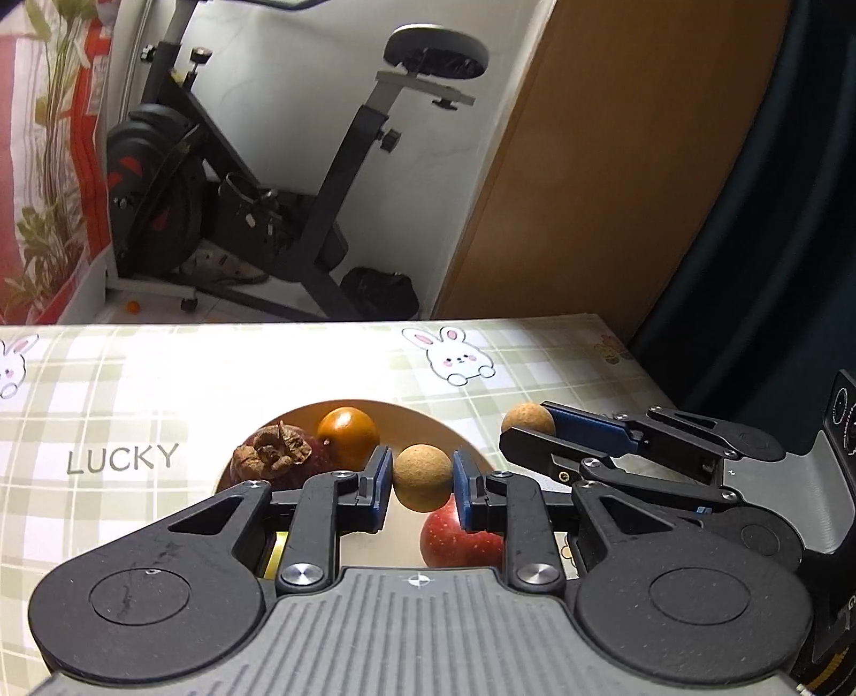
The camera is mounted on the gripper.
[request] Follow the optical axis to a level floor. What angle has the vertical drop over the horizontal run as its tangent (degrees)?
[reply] 37°
